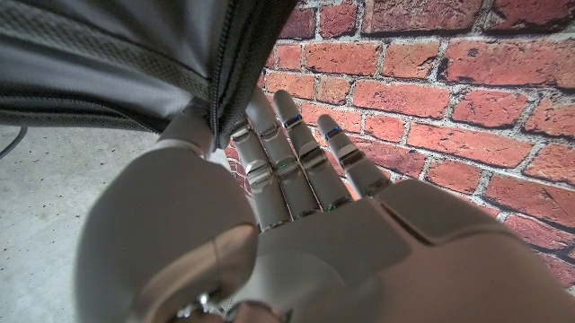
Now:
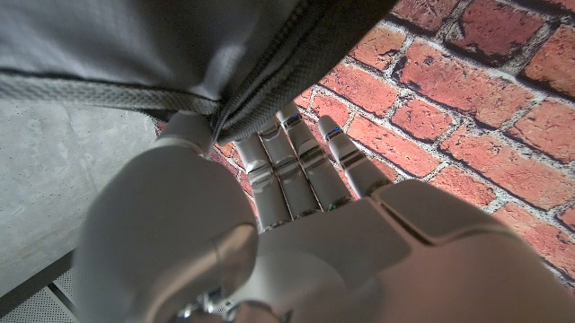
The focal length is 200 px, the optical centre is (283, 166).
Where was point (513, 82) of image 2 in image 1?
out of view
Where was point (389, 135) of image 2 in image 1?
[456, 133]
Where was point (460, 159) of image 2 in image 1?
[559, 134]
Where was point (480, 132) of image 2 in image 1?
[572, 99]
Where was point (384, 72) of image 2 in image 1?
[428, 78]
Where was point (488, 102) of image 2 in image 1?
[567, 66]
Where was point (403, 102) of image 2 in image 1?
[460, 98]
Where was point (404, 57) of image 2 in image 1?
[445, 59]
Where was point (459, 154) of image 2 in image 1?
[555, 130]
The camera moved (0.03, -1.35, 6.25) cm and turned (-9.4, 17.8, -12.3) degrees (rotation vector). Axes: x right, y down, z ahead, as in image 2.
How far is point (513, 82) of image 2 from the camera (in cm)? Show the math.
In image 1: out of view, so can't triangulate
Estimated depth: about 28.8 cm
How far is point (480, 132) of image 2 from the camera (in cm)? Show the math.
In image 1: (572, 99)
Lens distortion: small, but non-square pixels can throw off triangulation
Estimated depth: about 33.2 cm
